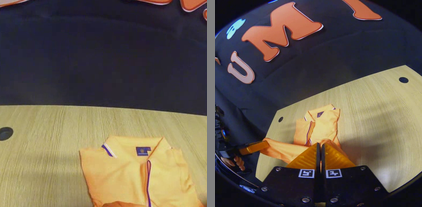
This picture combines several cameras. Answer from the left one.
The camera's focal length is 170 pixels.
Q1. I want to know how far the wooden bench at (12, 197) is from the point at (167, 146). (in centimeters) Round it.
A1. 39 cm

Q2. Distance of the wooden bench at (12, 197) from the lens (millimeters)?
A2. 249 mm

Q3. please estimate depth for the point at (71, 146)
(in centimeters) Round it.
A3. 40 cm

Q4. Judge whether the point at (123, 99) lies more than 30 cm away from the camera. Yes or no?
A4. Yes

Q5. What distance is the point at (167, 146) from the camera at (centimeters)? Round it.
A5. 40 cm

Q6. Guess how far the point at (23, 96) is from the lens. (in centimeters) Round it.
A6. 52 cm

